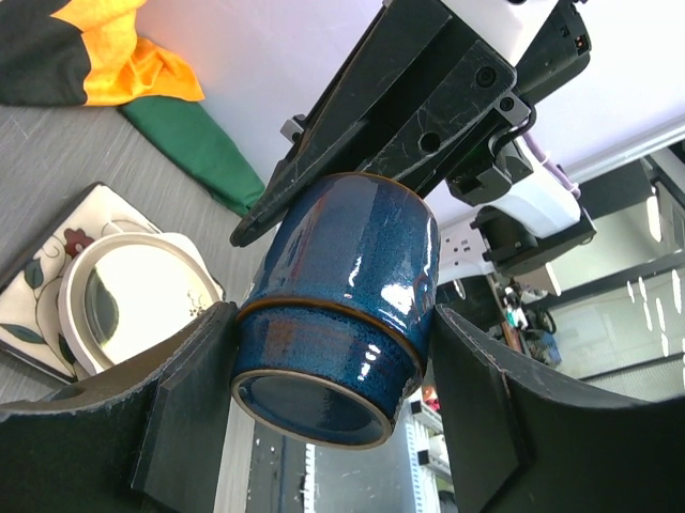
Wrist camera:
Swinging the camera right or left: which one points it more away from the green cloth at x=182, y=130?
[A] right
[B] left
A
In the picture, is moving to the green cloth at x=182, y=130 from the centre a move towards or away from the left edge?
[A] away from
[B] towards
B
